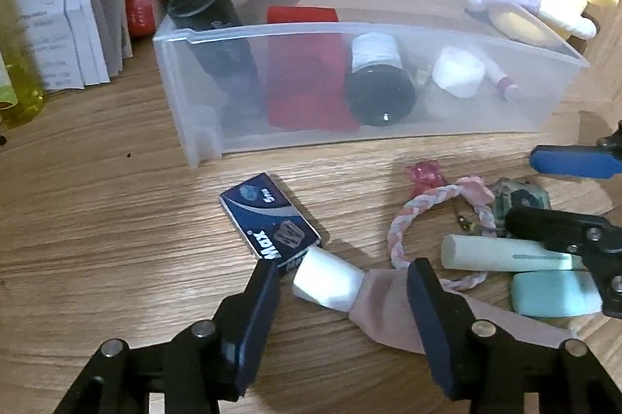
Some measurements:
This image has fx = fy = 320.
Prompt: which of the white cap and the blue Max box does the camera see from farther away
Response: The farther one is the blue Max box.

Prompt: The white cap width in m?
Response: It's about 0.024 m across.

